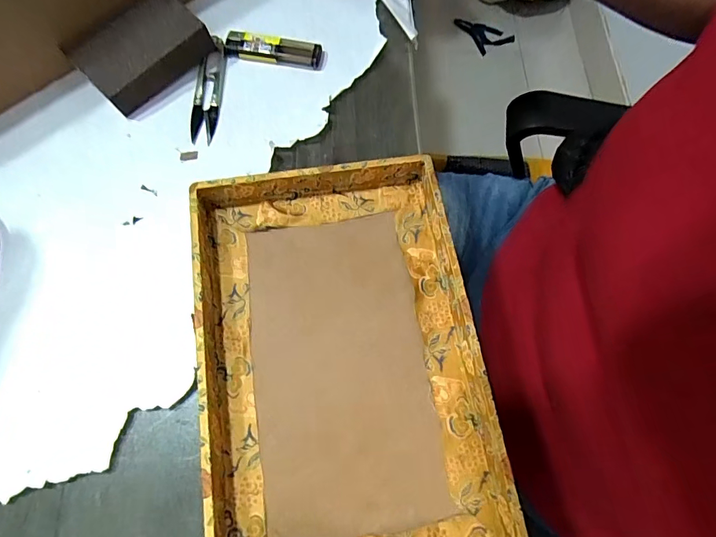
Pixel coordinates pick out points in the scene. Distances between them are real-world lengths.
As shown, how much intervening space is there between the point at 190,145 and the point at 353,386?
0.746ft

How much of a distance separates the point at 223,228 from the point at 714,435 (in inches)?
11.81

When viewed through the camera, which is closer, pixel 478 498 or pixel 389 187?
pixel 478 498

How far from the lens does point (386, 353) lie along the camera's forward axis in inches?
11.46

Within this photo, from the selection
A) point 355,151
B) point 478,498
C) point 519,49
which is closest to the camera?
point 478,498

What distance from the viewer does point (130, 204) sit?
12.64 inches

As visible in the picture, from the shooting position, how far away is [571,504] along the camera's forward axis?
0.319m

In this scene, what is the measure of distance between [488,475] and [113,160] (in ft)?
1.163

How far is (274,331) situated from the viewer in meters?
0.290

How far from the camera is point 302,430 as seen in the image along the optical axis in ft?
0.890

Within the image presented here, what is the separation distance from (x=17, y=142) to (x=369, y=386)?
0.330 metres

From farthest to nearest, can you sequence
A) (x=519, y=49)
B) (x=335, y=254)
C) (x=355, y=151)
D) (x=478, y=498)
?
(x=519, y=49) > (x=355, y=151) > (x=335, y=254) > (x=478, y=498)

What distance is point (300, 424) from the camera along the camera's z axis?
0.273 meters

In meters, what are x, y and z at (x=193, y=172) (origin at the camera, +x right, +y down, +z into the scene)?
(-0.130, -0.076, 0.335)

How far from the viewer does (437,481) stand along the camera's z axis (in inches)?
10.40

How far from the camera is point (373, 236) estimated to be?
0.313m

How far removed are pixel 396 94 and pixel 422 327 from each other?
206 mm

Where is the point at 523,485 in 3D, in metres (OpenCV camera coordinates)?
(0.137, 0.180, 0.353)

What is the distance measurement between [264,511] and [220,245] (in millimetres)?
178

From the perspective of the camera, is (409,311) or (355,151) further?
(355,151)

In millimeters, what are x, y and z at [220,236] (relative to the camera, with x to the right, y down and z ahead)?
(-101, -24, 311)

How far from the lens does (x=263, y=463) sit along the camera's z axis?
26.4 cm
